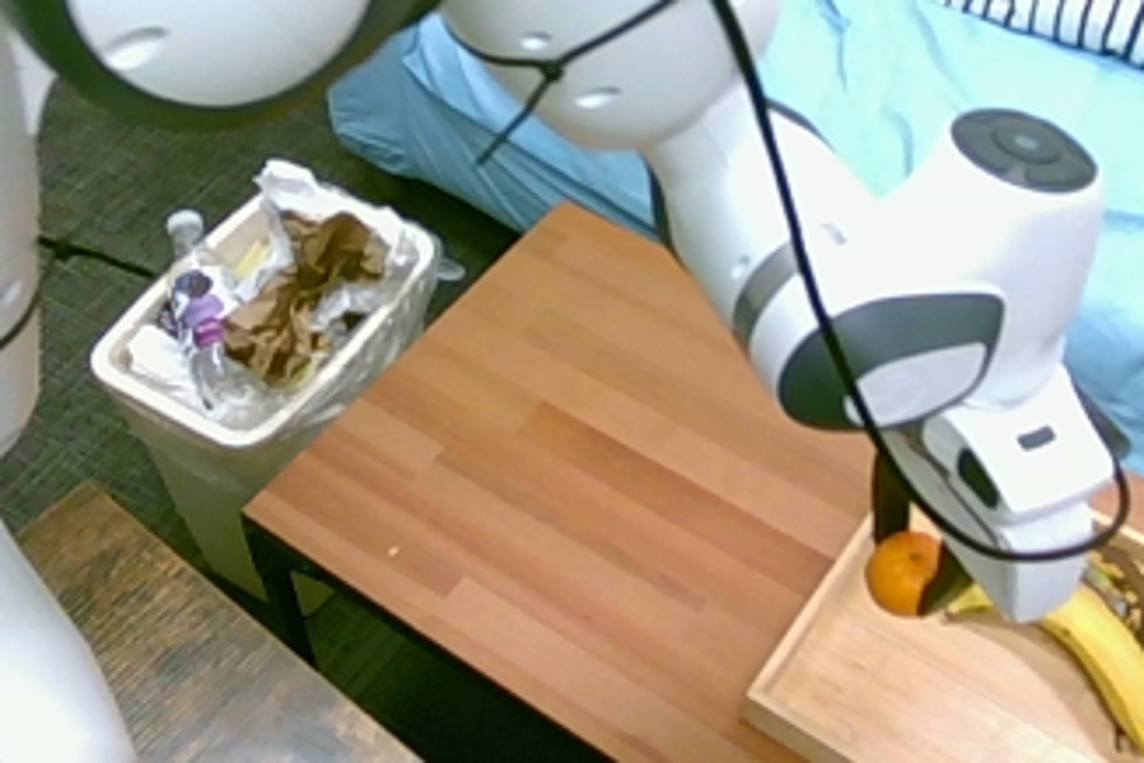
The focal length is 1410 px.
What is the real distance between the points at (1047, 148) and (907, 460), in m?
0.236
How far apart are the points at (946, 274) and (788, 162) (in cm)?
10.1
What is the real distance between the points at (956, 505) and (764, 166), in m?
0.232
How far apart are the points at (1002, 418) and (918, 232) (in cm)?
13.6
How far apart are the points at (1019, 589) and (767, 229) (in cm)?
24.1
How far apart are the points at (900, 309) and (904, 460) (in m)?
0.219
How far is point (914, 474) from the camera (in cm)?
81.5
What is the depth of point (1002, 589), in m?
0.757
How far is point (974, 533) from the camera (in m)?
0.769
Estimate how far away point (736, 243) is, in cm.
68.1
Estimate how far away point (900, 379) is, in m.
0.642
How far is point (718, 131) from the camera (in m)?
0.498
